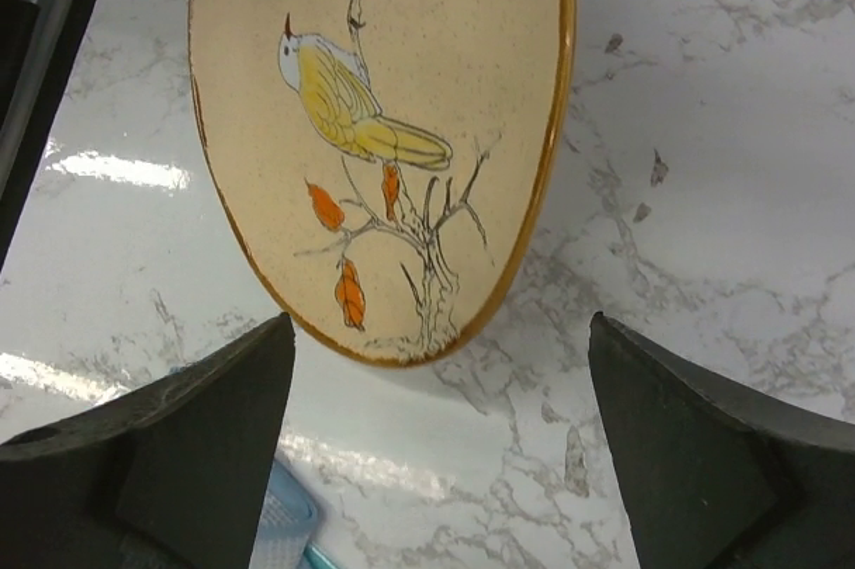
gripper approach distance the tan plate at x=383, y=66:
9 cm
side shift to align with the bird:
Left: 4 cm
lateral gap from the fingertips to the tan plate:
Left: 2 cm
